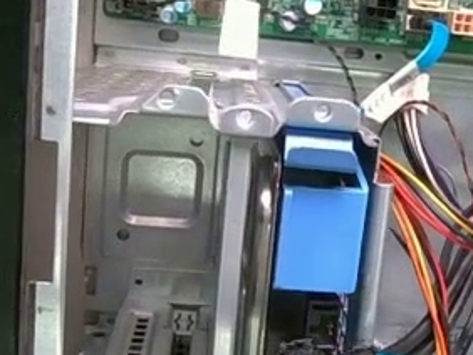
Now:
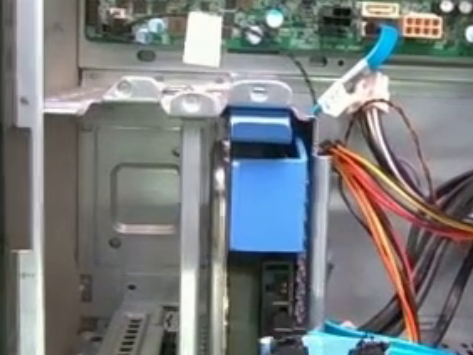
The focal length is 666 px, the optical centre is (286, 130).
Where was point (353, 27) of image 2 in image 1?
[396, 20]
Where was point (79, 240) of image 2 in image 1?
[85, 229]
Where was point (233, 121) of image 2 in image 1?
[290, 142]
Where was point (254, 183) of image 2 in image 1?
[308, 214]
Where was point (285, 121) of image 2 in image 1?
[349, 145]
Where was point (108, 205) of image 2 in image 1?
[117, 193]
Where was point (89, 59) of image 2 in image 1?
[106, 36]
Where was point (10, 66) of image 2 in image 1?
[37, 68]
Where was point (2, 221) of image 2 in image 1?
[19, 246]
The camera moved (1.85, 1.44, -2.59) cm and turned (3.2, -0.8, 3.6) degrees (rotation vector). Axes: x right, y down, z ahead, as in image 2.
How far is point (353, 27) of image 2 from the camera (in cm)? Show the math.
Same point in image 1: (396, 20)
Lens distortion: small
With the camera's turn undone = (396, 20) rotated by (-3.2, 0.8, -3.6) degrees = (399, 51)
Parallax in x = 399 - 353 = 46 px
Pixels from centre = 399 - 286 = 113 px
Depth = (focal length * move right - pixels from centre * move ahead) / parallax = (666 * 1.85 - 113 * (-2.59)) / 46 = (1232.1 - (-292.67)) / 46 = 1524.77 / 46 = 33.1 cm
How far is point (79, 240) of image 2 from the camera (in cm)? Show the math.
Same point in image 1: (85, 229)
Lens distortion: small
With the camera's turn undone = (85, 229) rotated by (-3.2, 0.8, -3.6) degrees = (101, 279)
Parallax in y = 279 - 240 = 39 px
Pixels from centre = 279 - 130 = 149 px
Depth = (focal length * move down - pixels from centre * move ahead) / parallax = (666 * 1.44 - 149 * (-2.59)) / 39 = (959.04 - (-385.91)) / 39 = 1344.95 / 39 = 34.5 cm
